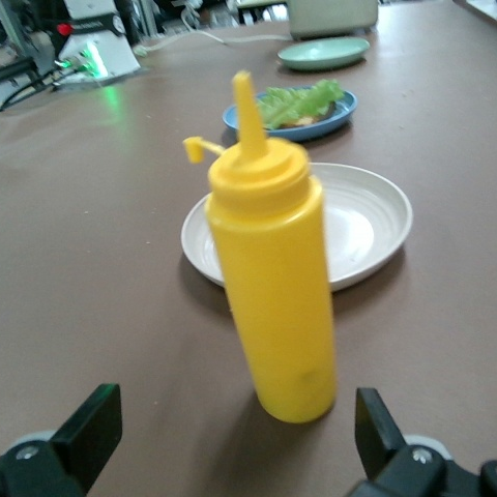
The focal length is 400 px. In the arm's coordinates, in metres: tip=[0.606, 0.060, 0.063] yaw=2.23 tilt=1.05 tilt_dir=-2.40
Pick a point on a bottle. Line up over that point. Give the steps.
Bottle: at (271, 280)
Going straight down, the gripper lands at: (267, 470)
Error right in the picture ≈ 0.019 m
Error up in the picture ≈ 0.022 m
Picture right, in the arm's axes = (cos(yaw), sin(yaw)) = (cos(2.23), sin(2.23)) = (-0.612, 0.790)
Picture up, in the arm's axes = (-sin(yaw), cos(yaw)) = (-0.790, -0.612)
Move = error right * picture right + error up * picture up = 0.019 * (-0.612, 0.790) + 0.022 * (-0.790, -0.612) = (-0.029, 0.002) m
New position = tip + move = (0.606, 0.060) + (-0.029, 0.002) = (0.577, 0.062) m
Length of the move = sqrt((-0.029)^2 + 0.002^2) = 0.029 m
Lined up already (within 0.02 m)? 0.029 >= 0.02, so no
